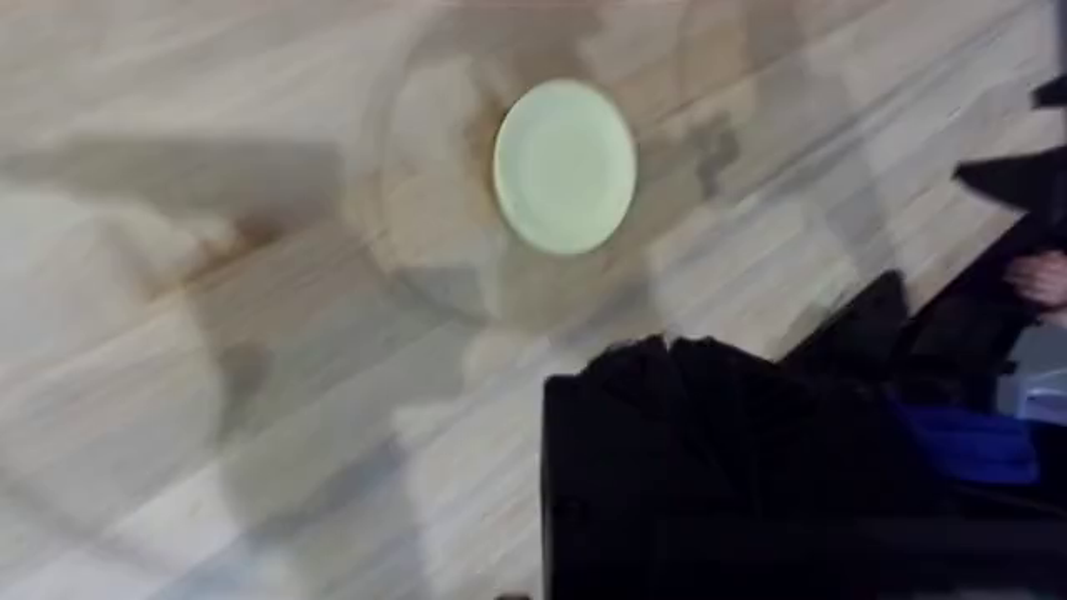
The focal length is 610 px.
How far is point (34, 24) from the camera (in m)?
0.284
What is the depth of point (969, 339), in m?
0.488
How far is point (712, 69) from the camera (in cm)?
48.2
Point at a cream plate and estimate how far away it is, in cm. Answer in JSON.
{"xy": [566, 167], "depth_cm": 42.3}
